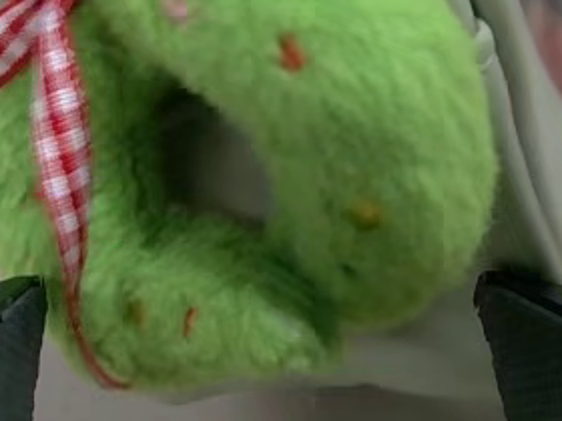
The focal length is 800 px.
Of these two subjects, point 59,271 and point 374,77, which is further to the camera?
point 59,271

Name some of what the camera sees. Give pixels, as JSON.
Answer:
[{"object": "green plush keychain", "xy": [237, 173]}]

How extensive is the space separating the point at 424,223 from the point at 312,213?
0.01m

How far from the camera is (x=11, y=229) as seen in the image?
104mm

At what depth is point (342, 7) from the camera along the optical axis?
0.08 metres

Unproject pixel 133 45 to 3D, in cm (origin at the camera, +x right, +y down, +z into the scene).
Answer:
(-1.7, -1.9, 9.3)

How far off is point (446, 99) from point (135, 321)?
4.6 centimetres

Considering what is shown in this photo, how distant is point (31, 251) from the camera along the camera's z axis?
103mm

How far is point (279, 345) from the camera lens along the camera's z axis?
0.09m

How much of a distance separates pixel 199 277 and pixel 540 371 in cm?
3.9

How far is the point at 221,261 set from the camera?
0.09 meters

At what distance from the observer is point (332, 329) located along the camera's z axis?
0.09m

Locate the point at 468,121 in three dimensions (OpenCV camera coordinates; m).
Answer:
(0.018, -0.008, 0.079)

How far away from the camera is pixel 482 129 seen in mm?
81

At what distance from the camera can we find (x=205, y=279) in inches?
3.68

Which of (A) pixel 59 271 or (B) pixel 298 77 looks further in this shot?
(A) pixel 59 271

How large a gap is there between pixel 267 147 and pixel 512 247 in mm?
35
